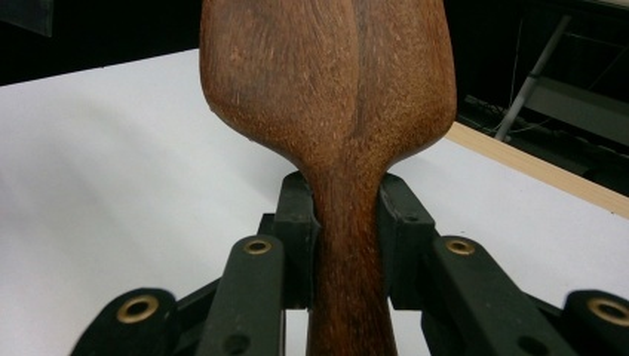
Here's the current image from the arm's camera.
### At what distance from the camera does the spot at column 364, row 166 appear? Measure in cm.
7.5 cm.

### How much distance separates the camera from the spot at column 552, row 71? Measure in cm.
146.1 cm.

### Which has more distance from the camera: the spot at column 135, row 20 or the spot at column 157, row 227?
The spot at column 135, row 20.

### The spot at column 386, row 248 — depth? Measure in cm.
7.4 cm.

### Under 10 cm from the camera, the spot at column 306, row 291?
Yes.

### In the actual world, the spot at column 306, row 291 is how far from the spot at column 386, row 248? Measure in cm.
2.1 cm.

### Please report the distance between the lens and the spot at column 92, row 202. Measure in cm.
26.9 cm.

